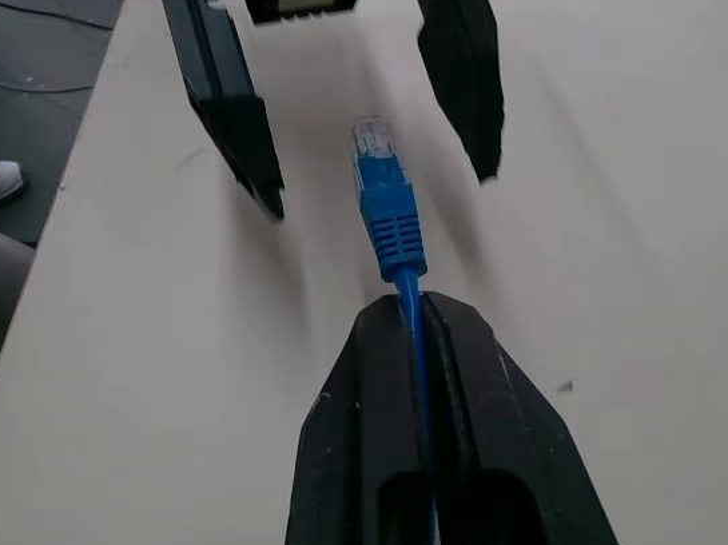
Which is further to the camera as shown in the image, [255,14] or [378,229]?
[255,14]

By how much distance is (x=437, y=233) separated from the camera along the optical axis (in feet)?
0.63

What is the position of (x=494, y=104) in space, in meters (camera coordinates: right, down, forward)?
(0.036, -0.046, 0.144)

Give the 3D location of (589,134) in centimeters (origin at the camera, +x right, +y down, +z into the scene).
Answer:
(10.1, -6.2, 23.2)

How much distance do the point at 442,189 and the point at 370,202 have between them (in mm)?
98

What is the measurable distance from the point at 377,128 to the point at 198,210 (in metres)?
0.09

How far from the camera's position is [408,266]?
0.344 feet

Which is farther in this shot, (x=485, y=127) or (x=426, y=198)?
(x=426, y=198)

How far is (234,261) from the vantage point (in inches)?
7.01

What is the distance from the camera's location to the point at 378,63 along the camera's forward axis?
0.24m

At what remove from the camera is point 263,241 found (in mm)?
183

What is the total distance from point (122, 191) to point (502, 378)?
16.6 centimetres

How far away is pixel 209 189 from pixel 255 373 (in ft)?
0.25

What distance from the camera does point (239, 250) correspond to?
180 millimetres

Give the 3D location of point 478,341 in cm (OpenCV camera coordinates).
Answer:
(1.7, 1.0, 7.7)

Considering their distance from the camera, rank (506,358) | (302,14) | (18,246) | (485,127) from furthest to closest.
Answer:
(18,246) → (302,14) → (485,127) → (506,358)

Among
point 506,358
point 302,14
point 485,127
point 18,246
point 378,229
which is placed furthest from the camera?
point 18,246

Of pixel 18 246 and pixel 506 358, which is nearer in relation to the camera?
pixel 506 358

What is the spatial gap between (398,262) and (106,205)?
13.1 centimetres

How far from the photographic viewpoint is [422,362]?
0.265 feet

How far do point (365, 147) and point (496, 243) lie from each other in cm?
9.1

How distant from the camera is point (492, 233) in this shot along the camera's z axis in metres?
0.20

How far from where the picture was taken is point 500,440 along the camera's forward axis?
0.06 metres
